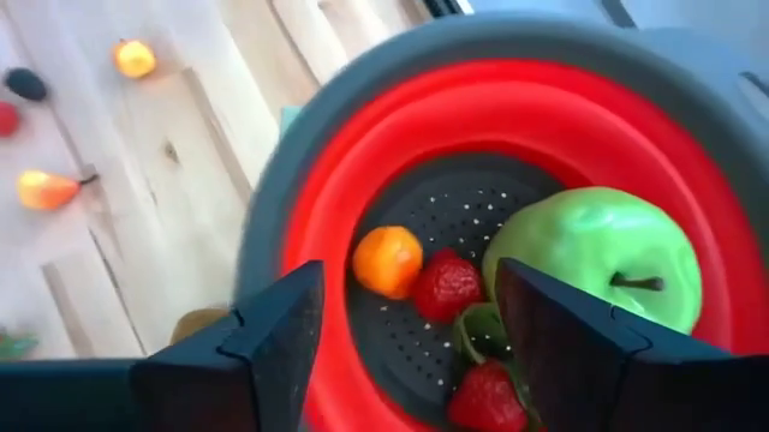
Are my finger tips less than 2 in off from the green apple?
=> no
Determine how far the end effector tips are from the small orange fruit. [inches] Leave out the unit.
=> 2.4
